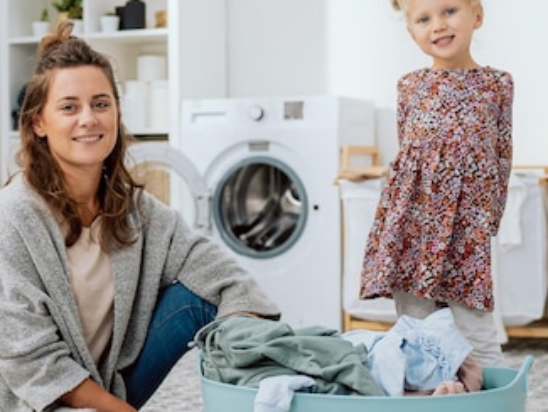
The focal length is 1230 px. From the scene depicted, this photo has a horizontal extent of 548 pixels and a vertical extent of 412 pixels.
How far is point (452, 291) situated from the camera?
7.96 feet

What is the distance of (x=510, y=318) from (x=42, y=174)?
7.51 ft

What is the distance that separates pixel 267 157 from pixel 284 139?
93 mm

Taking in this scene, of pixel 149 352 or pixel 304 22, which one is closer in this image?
pixel 149 352

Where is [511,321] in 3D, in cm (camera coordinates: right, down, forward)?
(78, 38, 408)

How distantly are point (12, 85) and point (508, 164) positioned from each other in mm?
2903

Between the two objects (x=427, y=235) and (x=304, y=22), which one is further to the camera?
(x=304, y=22)

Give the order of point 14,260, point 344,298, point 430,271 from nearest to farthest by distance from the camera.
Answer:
1. point 14,260
2. point 430,271
3. point 344,298

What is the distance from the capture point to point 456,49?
2.44 metres

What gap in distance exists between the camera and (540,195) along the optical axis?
404 centimetres

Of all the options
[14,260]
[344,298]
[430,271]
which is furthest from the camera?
[344,298]

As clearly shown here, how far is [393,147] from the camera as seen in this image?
4.72 m

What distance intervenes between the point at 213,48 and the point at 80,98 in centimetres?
284

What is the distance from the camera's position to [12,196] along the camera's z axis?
2.08 metres

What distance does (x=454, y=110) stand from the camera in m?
2.45

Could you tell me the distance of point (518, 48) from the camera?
14.9 ft

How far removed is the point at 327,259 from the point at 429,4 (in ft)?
6.59

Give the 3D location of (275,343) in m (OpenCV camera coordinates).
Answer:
(0.00, 0.21, 1.89)

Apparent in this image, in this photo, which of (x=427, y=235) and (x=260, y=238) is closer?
(x=427, y=235)

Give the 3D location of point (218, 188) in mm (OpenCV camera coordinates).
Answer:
(-204, -65, 4496)

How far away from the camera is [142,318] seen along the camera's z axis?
7.23 feet

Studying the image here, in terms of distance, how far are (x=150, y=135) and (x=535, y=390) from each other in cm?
208

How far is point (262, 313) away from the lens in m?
2.19
